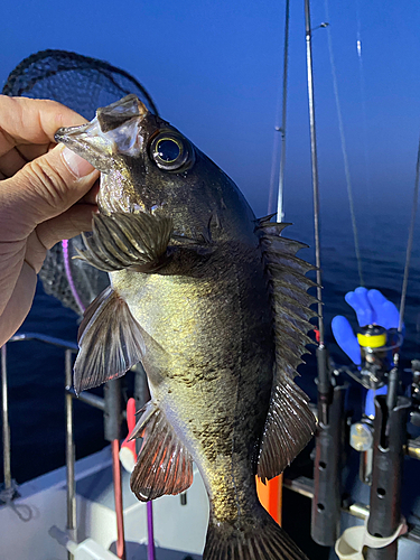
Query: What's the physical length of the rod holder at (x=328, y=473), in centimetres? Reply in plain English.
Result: The real-world length of the rod holder at (x=328, y=473) comes to approximately 22.6cm.
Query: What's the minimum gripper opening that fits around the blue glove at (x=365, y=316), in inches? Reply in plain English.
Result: The true width of the blue glove at (x=365, y=316) is 4.5in.
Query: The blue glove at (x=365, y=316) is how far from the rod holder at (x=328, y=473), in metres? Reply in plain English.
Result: Going straight from the rod holder at (x=328, y=473) to the blue glove at (x=365, y=316) covers 0.296m.
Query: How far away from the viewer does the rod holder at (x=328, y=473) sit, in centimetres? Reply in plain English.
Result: Relative to the camera, the rod holder at (x=328, y=473) sits at a depth of 87.7cm.
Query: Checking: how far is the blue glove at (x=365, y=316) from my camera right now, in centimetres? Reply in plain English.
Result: Seen from the camera, the blue glove at (x=365, y=316) lies at a depth of 106.1cm.
